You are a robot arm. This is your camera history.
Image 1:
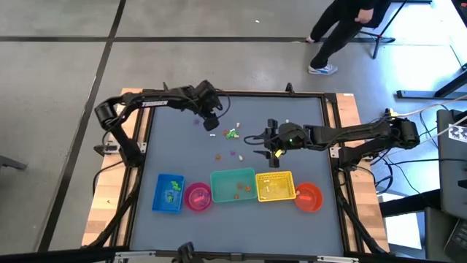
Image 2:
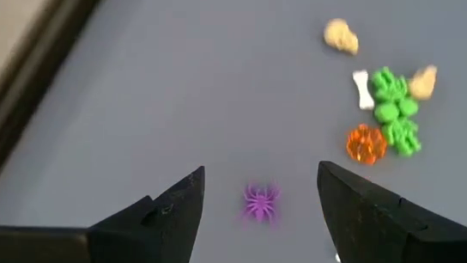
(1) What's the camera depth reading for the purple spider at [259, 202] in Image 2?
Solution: The range from the camera to the purple spider at [259, 202] in Image 2 is 17.5 cm.
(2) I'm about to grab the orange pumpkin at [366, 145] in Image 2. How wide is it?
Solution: A gripper closing on the orange pumpkin at [366, 145] in Image 2 needs an opening of about 2.5 cm.
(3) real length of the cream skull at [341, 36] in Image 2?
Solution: In real life, the cream skull at [341, 36] in Image 2 is about 2.4 cm long.
